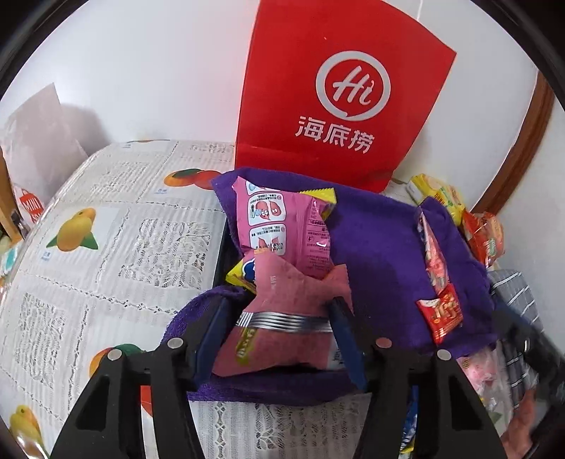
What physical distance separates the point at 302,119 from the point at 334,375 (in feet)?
0.782

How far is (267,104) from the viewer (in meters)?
0.195

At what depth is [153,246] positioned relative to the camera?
0.179m

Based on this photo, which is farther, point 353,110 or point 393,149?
point 393,149

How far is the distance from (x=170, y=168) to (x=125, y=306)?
204 millimetres

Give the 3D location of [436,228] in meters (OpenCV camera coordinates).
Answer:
(0.242, -0.027, 0.268)

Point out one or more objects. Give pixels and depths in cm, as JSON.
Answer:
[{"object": "brighter pink packet", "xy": [283, 226], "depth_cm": 14.8}, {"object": "red paper bag", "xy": [339, 95], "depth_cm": 18.2}, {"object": "dusty-pink snack packet", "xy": [283, 307], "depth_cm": 10.8}, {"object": "worktop", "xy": [106, 230], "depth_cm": 17.5}]

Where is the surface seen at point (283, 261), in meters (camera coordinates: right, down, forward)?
(0.002, 0.009, 0.123)

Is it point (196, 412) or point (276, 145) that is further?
point (276, 145)

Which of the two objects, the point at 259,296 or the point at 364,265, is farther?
the point at 364,265

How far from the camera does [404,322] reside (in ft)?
0.577

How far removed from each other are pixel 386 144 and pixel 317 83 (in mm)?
119

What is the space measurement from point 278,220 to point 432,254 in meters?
0.210

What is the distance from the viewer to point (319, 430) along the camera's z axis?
0.109m

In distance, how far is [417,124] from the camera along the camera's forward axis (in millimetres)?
201

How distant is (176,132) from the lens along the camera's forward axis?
312 millimetres

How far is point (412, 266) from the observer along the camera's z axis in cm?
22.7

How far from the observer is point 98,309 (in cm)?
12.5
